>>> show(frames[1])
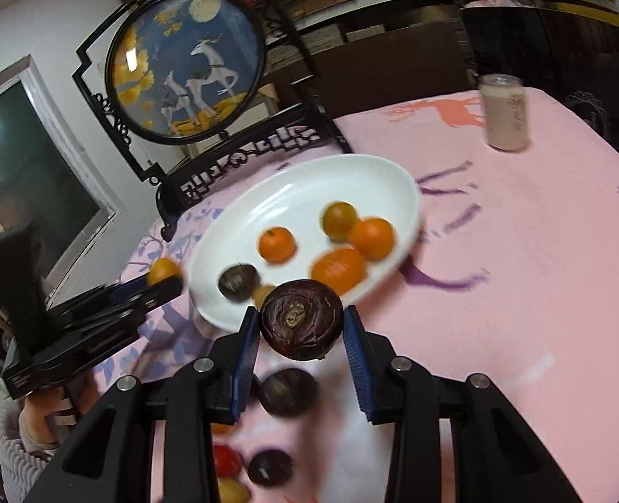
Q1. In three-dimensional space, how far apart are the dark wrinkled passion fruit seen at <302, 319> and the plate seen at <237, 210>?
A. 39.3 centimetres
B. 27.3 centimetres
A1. B.

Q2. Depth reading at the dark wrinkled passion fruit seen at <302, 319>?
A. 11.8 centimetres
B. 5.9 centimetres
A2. A.

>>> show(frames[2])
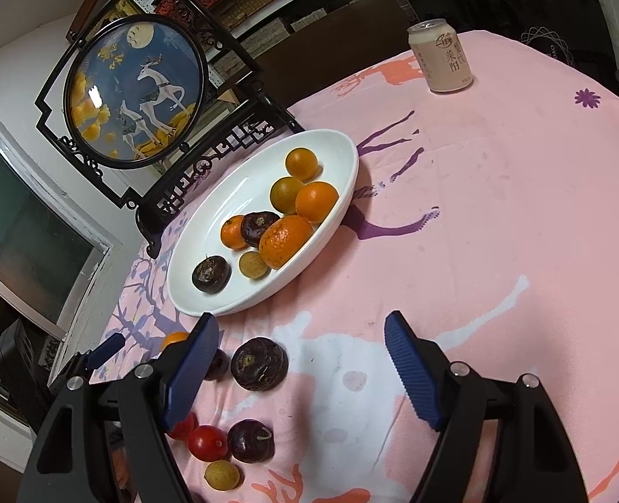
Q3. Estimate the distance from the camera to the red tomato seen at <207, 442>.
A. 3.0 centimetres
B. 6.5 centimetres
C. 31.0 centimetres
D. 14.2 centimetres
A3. D.

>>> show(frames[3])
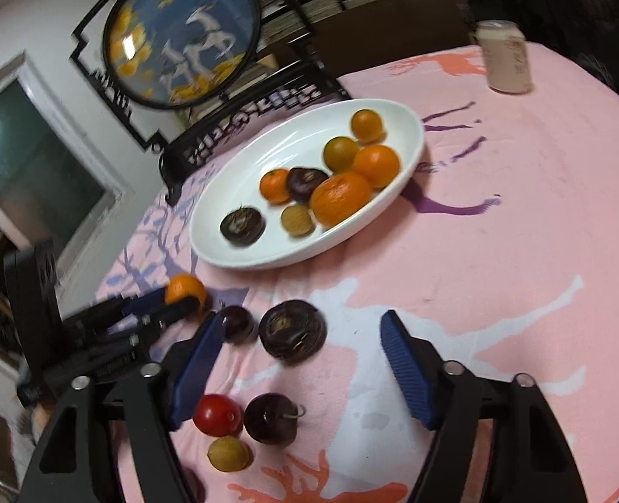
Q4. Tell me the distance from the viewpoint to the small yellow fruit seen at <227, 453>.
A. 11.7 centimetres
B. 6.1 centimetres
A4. A.

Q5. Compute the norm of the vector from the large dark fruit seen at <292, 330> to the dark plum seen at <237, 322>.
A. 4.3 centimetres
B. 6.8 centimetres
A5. A.

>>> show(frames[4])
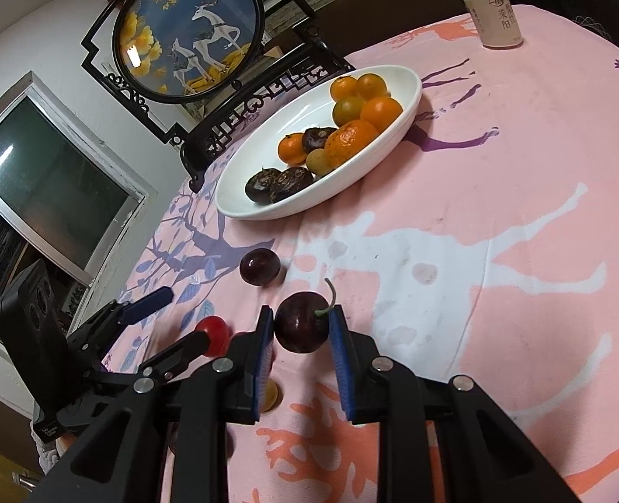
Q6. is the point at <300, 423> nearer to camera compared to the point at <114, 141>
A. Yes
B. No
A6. A.

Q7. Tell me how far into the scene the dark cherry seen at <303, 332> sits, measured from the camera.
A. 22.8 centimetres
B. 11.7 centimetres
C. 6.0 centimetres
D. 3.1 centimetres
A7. B.

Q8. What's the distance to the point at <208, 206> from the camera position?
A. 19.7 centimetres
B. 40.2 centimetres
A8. B.

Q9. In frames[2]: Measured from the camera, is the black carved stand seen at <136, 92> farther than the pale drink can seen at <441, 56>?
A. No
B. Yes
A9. B.

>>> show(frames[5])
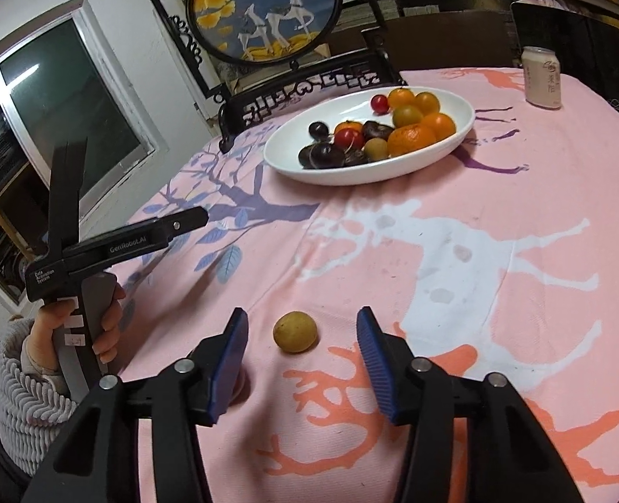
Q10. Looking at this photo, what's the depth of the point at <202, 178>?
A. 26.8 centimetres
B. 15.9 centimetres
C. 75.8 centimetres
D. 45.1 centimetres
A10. D.

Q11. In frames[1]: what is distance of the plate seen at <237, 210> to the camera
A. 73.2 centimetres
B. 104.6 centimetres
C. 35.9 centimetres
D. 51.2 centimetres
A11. C.

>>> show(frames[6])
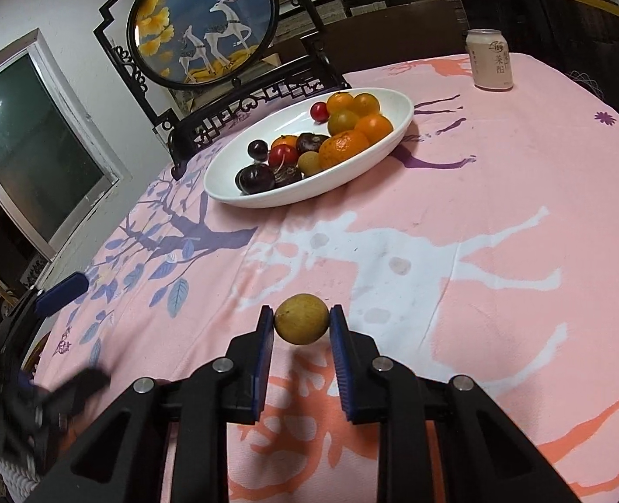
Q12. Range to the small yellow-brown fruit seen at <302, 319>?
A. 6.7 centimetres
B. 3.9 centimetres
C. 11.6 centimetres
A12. C.

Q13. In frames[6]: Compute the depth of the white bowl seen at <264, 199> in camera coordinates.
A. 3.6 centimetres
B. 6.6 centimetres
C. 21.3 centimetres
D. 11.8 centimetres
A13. C.

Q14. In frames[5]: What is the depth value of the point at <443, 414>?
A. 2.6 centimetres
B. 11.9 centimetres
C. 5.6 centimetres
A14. C.

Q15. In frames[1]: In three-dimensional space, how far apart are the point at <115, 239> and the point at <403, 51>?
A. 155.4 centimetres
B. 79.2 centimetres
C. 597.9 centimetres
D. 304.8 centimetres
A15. A.

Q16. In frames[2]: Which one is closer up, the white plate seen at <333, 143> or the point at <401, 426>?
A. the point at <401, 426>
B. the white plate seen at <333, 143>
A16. A.

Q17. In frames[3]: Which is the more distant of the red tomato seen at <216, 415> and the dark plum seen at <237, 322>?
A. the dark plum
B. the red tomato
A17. A.

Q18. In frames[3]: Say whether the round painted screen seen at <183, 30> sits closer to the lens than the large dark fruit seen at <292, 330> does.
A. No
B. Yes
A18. A.

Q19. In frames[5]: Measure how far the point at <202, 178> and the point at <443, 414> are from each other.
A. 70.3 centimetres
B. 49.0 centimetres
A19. B.

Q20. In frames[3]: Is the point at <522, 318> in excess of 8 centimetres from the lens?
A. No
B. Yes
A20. B.

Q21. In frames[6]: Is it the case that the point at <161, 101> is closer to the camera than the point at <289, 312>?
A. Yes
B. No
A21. B.

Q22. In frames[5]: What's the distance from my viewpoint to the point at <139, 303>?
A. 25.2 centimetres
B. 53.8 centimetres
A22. A.

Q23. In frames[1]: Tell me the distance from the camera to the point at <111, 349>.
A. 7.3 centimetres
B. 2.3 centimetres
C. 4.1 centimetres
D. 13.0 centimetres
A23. D.

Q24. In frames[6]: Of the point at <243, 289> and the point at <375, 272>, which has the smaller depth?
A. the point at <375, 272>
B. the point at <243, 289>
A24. A.

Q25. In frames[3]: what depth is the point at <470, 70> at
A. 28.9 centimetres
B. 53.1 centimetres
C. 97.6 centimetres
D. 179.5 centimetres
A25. A.

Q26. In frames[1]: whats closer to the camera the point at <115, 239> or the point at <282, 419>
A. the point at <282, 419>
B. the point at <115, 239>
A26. A.

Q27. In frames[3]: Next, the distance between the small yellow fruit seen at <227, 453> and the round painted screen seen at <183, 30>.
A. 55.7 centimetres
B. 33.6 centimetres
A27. A.

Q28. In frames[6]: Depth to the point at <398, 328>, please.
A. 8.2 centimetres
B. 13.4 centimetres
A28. B.

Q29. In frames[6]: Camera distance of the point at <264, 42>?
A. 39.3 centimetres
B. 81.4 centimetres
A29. A.

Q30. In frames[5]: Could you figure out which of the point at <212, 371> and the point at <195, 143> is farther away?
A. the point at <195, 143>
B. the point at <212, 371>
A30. A.

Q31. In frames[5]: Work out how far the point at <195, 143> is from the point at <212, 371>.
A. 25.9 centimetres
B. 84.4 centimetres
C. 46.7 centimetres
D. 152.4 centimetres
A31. D.

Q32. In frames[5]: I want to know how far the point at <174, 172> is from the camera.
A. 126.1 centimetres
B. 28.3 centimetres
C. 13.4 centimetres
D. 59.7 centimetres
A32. A.

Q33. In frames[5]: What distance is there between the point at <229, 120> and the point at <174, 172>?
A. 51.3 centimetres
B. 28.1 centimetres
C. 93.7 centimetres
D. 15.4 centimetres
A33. C.

